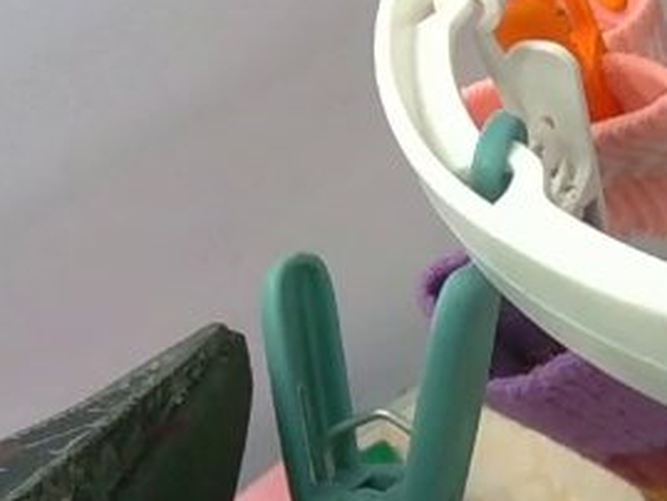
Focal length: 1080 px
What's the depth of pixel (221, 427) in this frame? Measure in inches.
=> 5.6 in
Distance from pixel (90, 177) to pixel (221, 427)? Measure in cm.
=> 48.1 cm
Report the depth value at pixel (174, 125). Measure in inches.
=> 23.7 in
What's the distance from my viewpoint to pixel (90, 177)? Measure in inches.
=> 23.8 in
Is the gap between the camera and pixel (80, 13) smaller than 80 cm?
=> Yes
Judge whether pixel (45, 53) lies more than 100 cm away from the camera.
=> No
